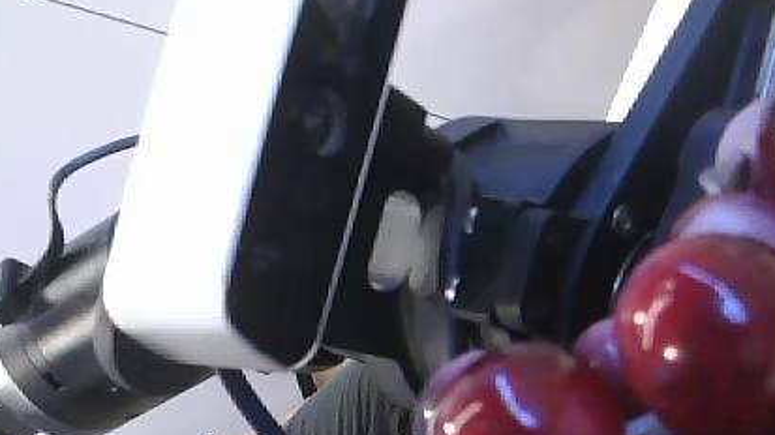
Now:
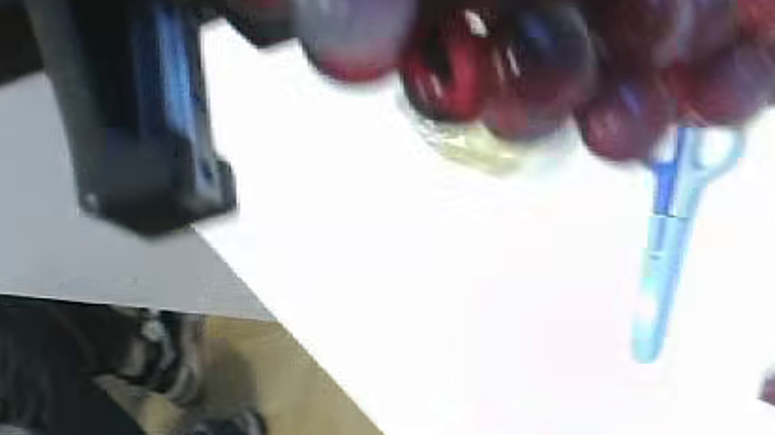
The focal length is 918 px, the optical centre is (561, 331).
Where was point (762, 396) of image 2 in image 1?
out of view
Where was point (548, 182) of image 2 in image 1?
out of view
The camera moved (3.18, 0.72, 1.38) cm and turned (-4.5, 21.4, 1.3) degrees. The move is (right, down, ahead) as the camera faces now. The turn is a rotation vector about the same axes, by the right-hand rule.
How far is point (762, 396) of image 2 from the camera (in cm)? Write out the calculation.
Match in image 1: out of view, so can't triangulate
Depth ≈ 39.1 cm
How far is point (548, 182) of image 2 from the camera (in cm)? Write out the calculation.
Match in image 1: out of view, so can't triangulate
Depth ≈ 48.1 cm
